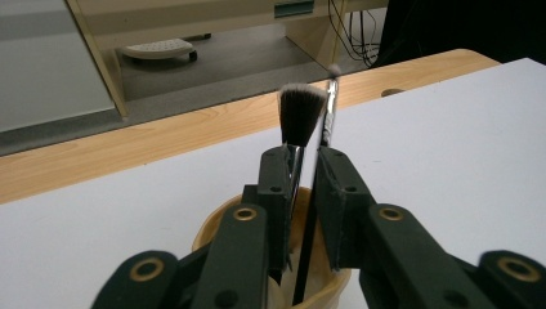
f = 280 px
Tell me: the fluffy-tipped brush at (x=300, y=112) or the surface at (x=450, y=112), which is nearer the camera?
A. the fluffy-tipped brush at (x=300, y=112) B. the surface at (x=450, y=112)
A
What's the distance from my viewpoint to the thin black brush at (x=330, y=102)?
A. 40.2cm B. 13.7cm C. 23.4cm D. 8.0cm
B
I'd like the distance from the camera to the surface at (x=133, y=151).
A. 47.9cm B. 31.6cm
B
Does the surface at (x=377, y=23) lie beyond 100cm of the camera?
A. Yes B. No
A
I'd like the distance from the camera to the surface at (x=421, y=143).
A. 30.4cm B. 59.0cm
A
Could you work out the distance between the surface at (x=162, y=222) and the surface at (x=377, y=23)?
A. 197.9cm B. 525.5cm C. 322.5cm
A
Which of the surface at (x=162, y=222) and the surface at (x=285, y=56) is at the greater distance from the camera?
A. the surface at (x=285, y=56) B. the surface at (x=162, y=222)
A
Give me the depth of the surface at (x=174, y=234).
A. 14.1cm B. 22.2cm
B
